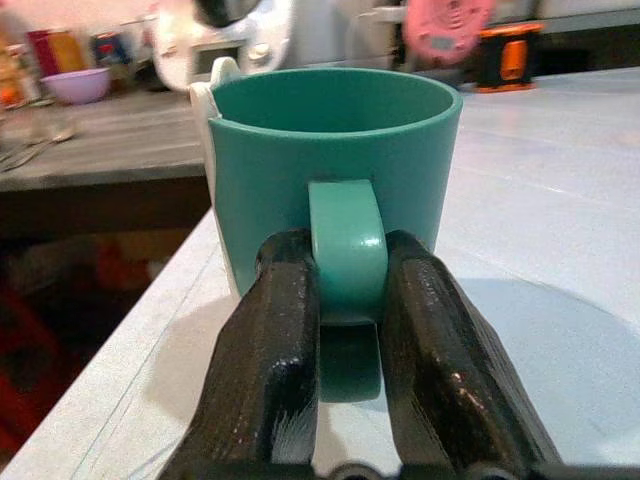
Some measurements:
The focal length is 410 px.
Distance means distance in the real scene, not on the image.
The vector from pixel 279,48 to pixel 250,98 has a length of 679 millimeters.
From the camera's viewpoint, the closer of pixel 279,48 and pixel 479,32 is pixel 479,32.
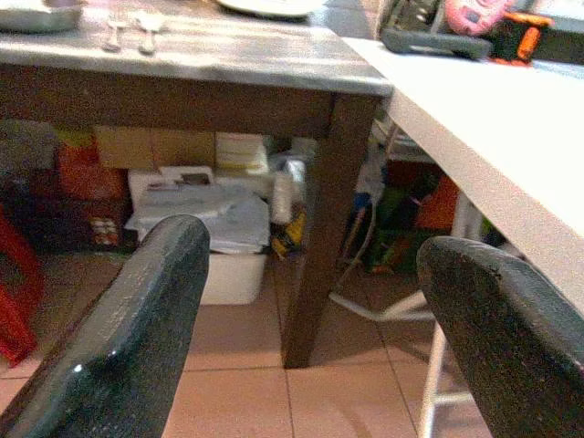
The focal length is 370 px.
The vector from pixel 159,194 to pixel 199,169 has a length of 127 millimeters.
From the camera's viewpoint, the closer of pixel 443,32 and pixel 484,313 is pixel 484,313.
